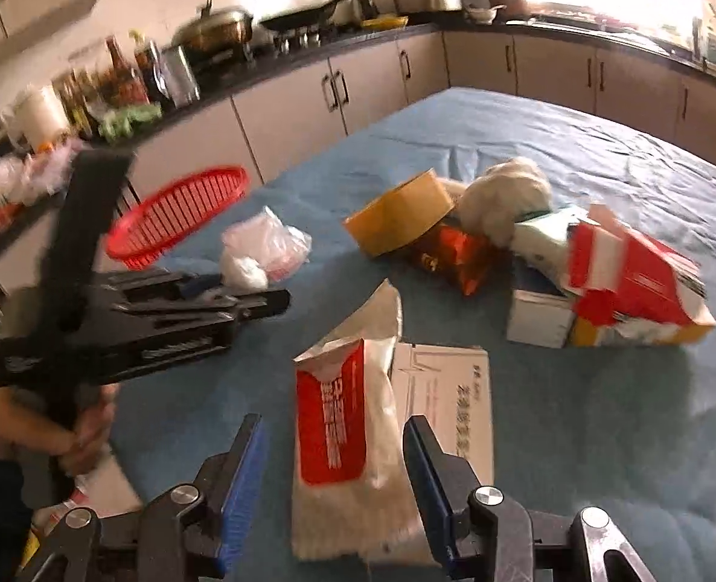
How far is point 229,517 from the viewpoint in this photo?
0.219 ft

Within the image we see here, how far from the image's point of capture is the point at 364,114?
1289 millimetres

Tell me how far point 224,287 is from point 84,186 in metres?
0.12

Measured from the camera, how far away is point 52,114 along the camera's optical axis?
0.69m

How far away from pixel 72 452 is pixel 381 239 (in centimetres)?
23.5

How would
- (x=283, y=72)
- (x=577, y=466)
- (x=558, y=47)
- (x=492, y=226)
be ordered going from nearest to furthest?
(x=577, y=466)
(x=492, y=226)
(x=283, y=72)
(x=558, y=47)

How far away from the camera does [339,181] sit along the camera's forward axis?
0.38m

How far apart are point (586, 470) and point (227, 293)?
0.727ft

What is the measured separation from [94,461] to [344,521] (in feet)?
0.52

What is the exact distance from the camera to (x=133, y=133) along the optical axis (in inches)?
29.34

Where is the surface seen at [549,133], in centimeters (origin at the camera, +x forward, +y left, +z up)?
(41.4, -25.5, 21.4)

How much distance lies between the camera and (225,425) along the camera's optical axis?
0.19m

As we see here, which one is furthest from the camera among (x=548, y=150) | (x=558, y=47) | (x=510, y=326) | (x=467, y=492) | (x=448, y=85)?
(x=448, y=85)

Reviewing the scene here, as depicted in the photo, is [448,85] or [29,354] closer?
[29,354]

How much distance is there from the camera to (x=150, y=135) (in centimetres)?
76.2

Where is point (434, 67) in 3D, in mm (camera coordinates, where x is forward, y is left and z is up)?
(1469, -365, 1039)

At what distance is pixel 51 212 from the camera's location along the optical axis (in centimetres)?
63.2

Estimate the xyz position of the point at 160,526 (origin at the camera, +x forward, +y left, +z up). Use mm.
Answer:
(57, 40, -48)

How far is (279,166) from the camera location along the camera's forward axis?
111.2 centimetres

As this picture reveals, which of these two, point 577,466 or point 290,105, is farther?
point 290,105

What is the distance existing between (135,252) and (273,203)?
0.16 meters

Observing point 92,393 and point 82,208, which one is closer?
point 82,208

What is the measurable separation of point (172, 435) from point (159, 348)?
8.1cm
